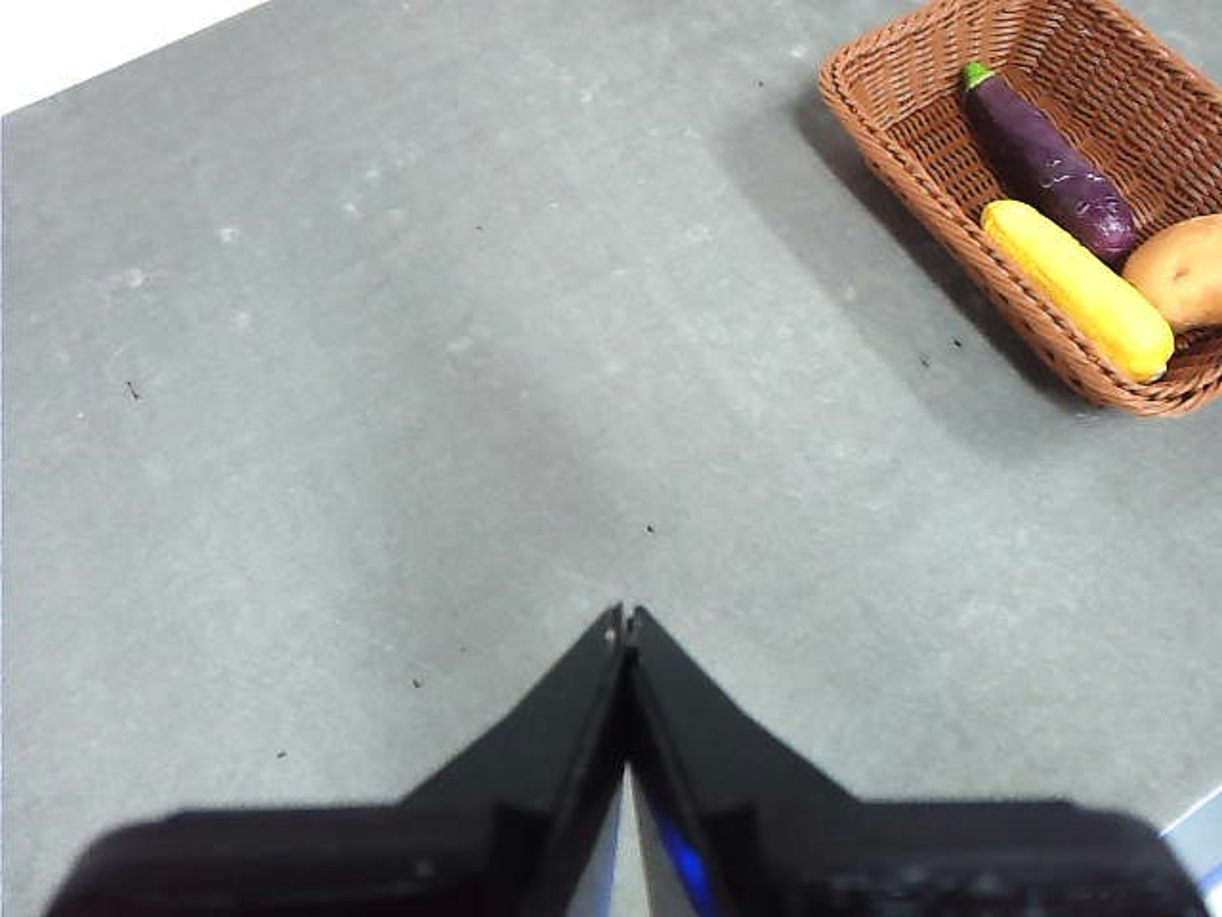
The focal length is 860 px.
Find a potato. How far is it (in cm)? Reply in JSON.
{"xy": [1173, 268], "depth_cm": 45.7}
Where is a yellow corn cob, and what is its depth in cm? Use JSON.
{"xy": [1089, 291], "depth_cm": 45.6}
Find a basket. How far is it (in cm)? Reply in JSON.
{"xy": [1114, 86], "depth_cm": 54.1}
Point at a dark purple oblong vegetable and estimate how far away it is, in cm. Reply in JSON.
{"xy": [1045, 172], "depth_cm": 51.5}
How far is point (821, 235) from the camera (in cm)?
55.5
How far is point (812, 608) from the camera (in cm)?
45.6
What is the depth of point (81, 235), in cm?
59.4
